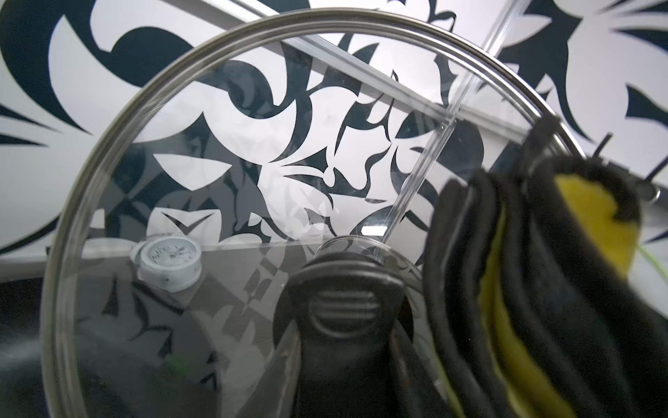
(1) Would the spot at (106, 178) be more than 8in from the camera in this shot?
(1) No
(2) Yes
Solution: (1)
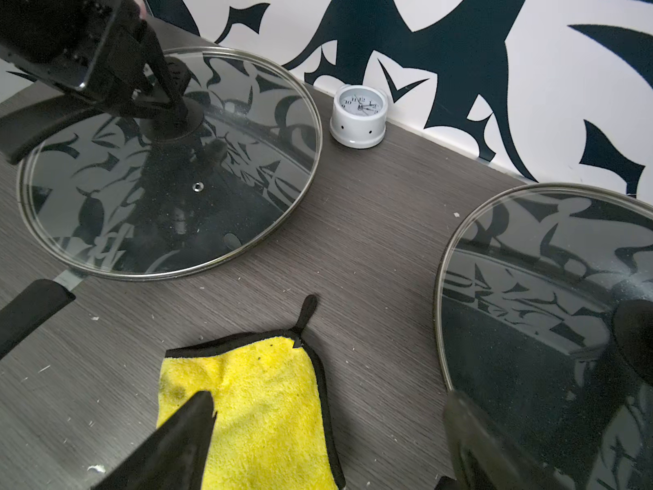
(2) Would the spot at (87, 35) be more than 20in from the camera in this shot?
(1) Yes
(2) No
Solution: (2)
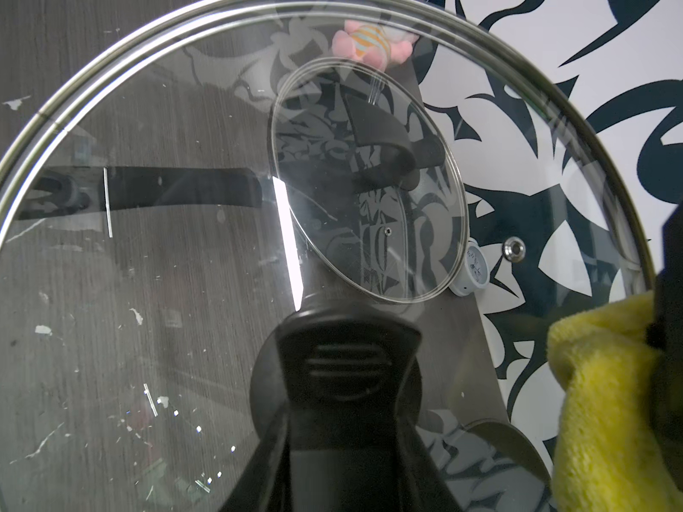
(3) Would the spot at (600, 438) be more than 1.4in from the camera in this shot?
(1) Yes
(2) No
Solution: (1)
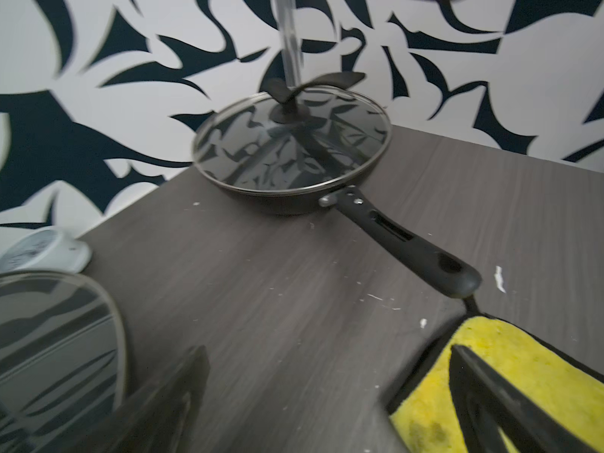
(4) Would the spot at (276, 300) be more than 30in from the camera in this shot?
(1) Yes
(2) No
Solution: (2)
